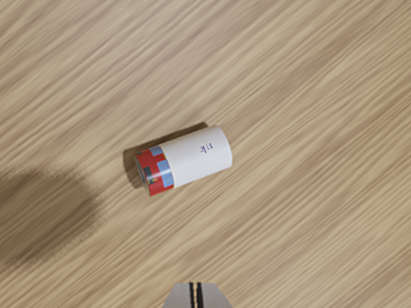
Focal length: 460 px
Tell me how much farther the gripper must advance to line up with the battery. [m] Format: JSON
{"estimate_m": 0.116}
